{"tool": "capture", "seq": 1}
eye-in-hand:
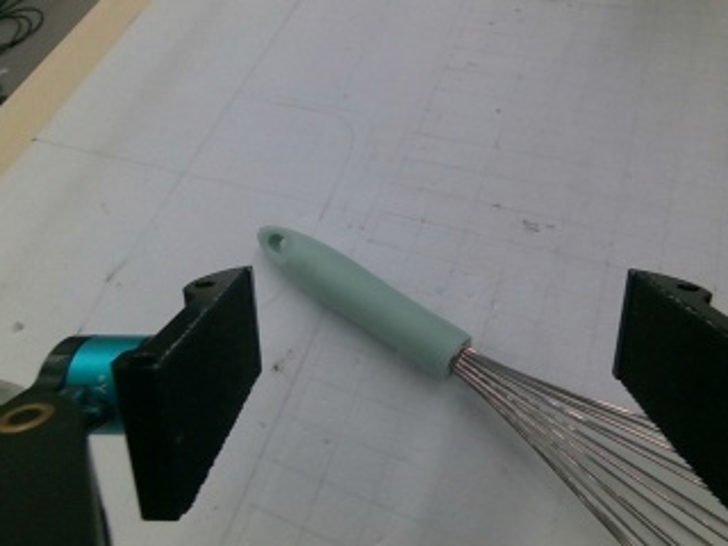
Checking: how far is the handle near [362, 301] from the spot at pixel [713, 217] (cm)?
18.0 centimeters

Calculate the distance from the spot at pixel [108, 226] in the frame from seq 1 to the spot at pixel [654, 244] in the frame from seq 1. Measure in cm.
30.4 centimeters

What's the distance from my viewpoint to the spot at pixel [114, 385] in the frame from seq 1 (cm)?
7.1 centimeters

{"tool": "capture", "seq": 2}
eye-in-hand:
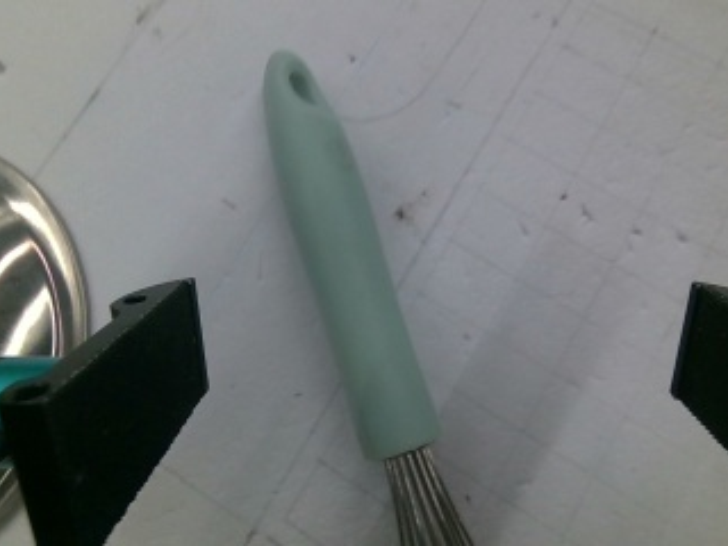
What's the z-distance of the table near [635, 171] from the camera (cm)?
15.4 centimeters

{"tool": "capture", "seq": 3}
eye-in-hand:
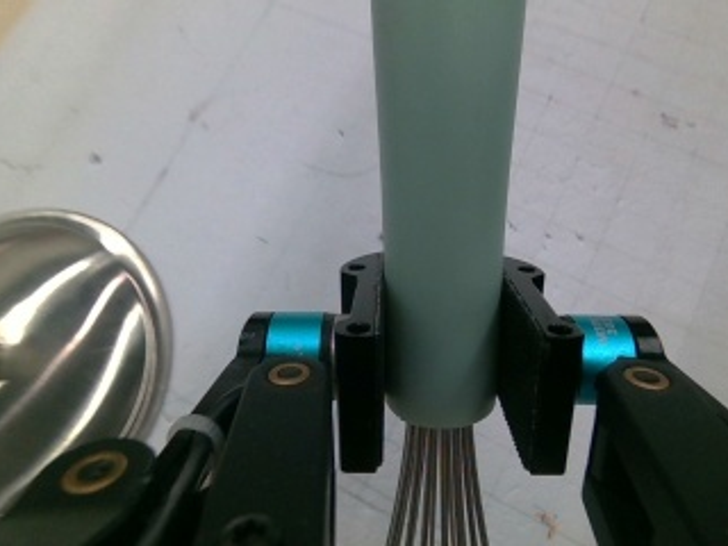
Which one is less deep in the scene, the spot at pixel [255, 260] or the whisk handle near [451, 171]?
the whisk handle near [451, 171]

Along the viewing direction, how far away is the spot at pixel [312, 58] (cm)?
25.6 centimeters

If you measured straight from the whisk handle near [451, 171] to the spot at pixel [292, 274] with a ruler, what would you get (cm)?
15.8 centimeters

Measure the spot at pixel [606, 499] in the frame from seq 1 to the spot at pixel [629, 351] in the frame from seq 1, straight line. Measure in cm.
11.1 centimeters

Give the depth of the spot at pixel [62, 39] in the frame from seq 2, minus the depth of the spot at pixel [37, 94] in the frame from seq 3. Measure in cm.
-8.9 centimeters

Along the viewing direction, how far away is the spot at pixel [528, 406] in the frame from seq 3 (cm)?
8.0 centimeters

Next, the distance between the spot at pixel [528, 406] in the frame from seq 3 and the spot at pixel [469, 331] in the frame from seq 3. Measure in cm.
1.6 centimeters

